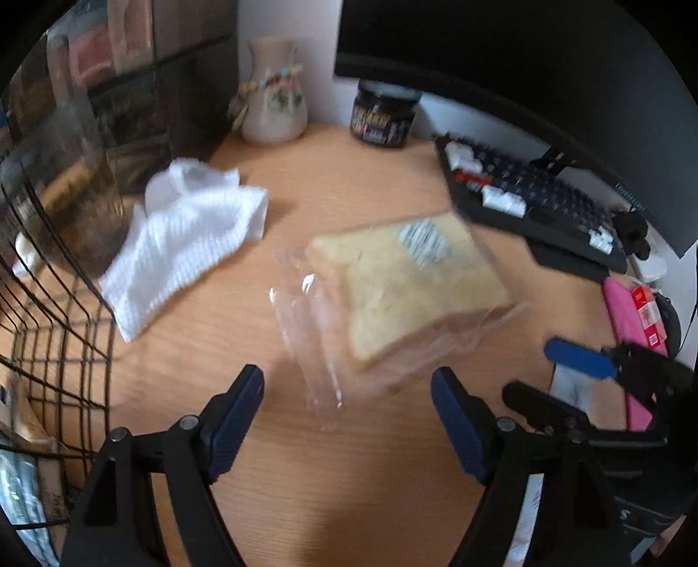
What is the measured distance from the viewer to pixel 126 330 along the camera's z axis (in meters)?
0.12

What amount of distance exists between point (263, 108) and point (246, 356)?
0.21m

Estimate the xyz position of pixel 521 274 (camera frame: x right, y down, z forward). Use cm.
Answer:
(14.4, -1.9, 18.6)

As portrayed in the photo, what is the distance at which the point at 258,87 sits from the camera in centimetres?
17.4

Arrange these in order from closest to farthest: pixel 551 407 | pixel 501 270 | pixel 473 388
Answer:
1. pixel 551 407
2. pixel 473 388
3. pixel 501 270

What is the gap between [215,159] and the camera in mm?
211

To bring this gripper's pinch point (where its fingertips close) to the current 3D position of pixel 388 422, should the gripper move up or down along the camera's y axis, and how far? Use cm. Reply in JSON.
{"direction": "down", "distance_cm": 2.8}

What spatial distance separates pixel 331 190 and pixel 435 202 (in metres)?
0.09

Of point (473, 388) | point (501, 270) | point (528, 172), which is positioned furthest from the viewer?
point (528, 172)

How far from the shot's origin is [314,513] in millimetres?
96

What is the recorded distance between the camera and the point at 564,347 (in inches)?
5.31

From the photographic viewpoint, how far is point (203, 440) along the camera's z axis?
6.5 cm

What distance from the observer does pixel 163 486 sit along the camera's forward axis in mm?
88

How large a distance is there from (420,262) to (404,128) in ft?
0.55

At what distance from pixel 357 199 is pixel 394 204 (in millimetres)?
30

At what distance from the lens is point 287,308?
0.15 metres

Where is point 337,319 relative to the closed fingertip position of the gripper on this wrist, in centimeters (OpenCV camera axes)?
(-0.4, -2.3, 1.7)

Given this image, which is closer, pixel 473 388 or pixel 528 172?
pixel 473 388

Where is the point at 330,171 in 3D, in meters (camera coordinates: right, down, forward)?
(-0.013, -0.109, 0.214)

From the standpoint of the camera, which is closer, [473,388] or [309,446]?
[309,446]

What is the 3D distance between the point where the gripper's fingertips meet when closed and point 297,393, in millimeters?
27

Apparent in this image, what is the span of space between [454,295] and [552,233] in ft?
0.54

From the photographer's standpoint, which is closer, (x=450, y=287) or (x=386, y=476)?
(x=386, y=476)

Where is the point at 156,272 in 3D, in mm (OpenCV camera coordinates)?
(-104, -14, 121)

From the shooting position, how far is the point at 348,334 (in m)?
0.14

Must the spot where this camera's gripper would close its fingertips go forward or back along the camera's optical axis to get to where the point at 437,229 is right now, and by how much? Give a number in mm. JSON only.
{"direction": "forward", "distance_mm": 36}

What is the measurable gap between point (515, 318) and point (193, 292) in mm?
215
